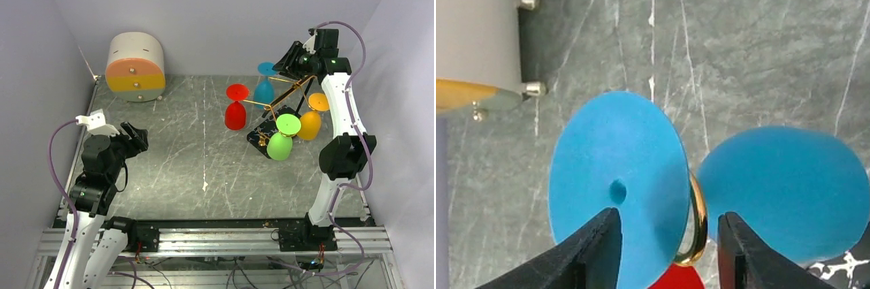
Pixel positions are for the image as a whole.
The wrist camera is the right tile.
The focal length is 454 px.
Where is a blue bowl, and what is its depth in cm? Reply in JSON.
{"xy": [787, 193], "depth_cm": 21.2}
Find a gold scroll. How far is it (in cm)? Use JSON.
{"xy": [699, 223], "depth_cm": 15.5}
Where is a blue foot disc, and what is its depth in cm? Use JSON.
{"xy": [618, 190], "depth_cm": 17.1}
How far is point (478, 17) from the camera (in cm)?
53.6
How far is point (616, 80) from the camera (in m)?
0.560
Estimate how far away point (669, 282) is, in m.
0.320
